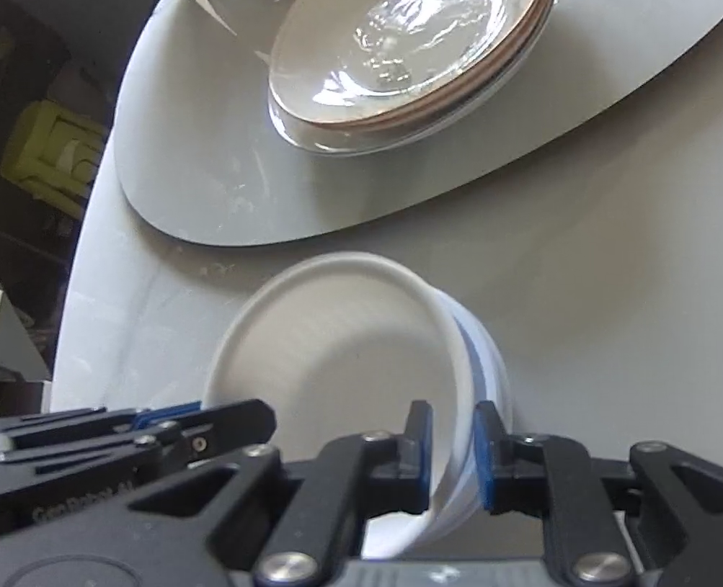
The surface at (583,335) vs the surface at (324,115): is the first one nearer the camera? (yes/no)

yes

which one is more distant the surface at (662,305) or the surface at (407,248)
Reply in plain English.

Comparing the surface at (407,248) and the surface at (662,305), the more distant object is the surface at (407,248).

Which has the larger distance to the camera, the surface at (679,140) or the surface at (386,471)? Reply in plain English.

Looking at the surface at (679,140) and the surface at (386,471), the one further back is the surface at (679,140).

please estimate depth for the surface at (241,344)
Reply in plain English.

In camera coordinates, the surface at (241,344) has a depth of 19.8 centimeters.

